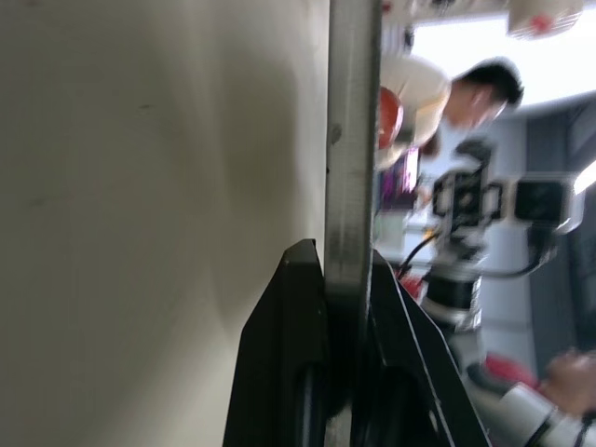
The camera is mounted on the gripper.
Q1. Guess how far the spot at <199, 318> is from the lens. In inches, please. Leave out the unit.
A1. 4.3

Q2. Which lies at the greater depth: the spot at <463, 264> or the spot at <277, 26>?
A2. spot at <463, 264>

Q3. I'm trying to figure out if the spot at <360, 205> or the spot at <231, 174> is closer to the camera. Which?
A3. spot at <360, 205>

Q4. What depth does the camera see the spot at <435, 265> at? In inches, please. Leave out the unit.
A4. 16.1

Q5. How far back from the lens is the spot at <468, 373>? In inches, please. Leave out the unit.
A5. 16.0

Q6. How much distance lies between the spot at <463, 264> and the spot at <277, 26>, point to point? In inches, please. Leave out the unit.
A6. 13.0

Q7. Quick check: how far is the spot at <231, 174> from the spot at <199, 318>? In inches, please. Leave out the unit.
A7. 1.8

